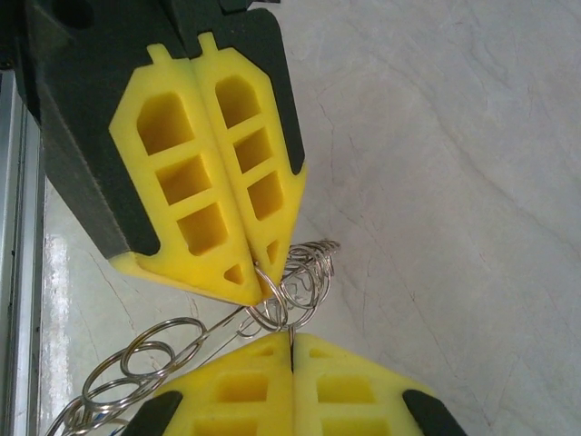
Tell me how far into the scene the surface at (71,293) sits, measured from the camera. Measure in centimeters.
22.7 cm
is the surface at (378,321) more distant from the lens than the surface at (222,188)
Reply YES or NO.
YES
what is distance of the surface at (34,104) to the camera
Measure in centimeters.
9.3 cm
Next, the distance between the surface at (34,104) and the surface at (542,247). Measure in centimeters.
37.9 cm
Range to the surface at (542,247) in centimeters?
32.0 cm
